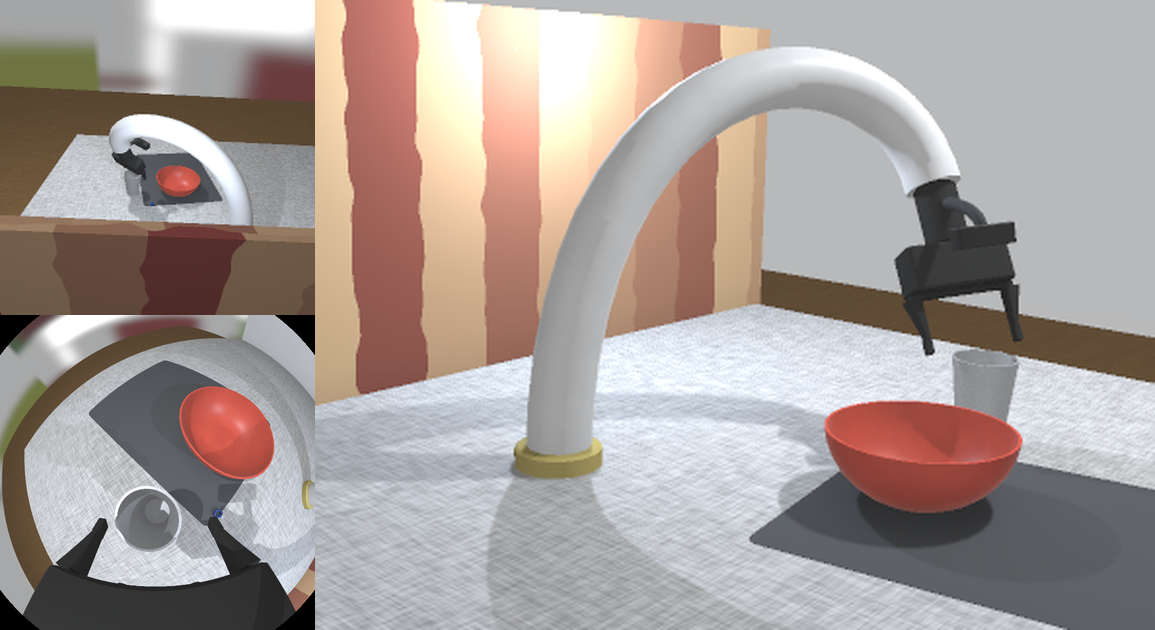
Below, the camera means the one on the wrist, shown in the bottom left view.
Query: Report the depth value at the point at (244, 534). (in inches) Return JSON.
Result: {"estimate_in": 7.3}
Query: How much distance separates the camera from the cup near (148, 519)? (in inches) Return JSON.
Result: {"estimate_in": 8.3}
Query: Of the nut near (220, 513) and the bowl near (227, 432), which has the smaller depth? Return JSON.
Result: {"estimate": "nut"}
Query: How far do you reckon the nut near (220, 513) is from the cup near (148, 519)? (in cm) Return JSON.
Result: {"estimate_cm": 13.5}
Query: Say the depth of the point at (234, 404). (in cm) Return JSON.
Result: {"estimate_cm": 20.3}
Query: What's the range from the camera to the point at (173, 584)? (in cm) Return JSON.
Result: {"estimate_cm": 17.8}
